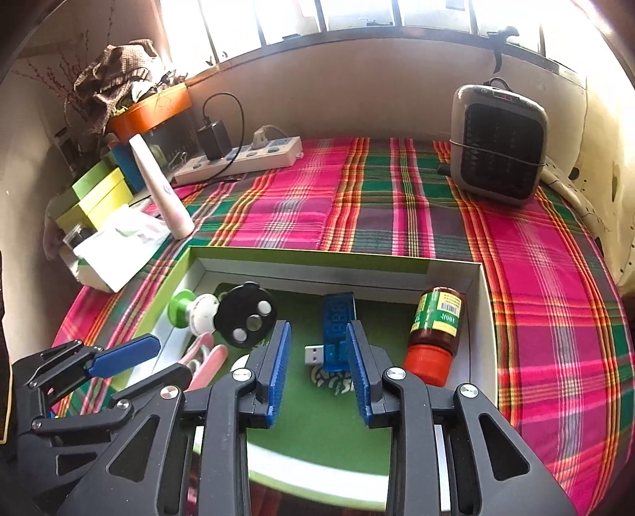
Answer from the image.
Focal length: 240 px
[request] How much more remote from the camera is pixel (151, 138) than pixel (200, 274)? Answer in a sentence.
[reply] Depth difference is 8.1 inches.
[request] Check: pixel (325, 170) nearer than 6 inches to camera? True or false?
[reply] False.
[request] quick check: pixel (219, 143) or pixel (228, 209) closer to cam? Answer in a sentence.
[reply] That's pixel (228, 209).
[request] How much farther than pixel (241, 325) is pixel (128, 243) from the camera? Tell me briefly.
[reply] Roughly 4.3 inches.
